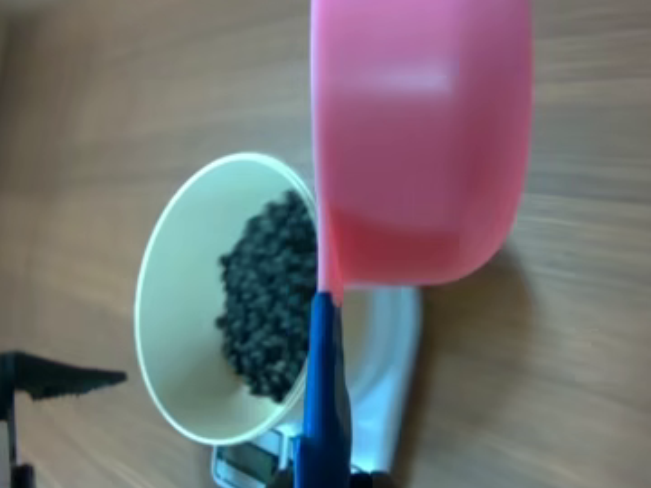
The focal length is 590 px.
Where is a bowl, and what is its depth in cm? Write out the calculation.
Position in the image: (208, 405)
Endpoints: (214, 444), (229, 157)
Size in pixels = √((229 − 214)² + (444 − 157)²) = 287 px
Actual size ≈ 16.8 cm
Depth = focal length × actual size ÷ size in pixels = 590 × 16.8 ÷ 287 = 34.5 cm
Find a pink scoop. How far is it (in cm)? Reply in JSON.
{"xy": [422, 29], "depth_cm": 10.3}
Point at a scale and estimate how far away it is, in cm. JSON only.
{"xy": [248, 463], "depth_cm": 42.4}
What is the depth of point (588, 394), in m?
0.302
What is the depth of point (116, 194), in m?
0.630
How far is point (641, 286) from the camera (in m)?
0.293
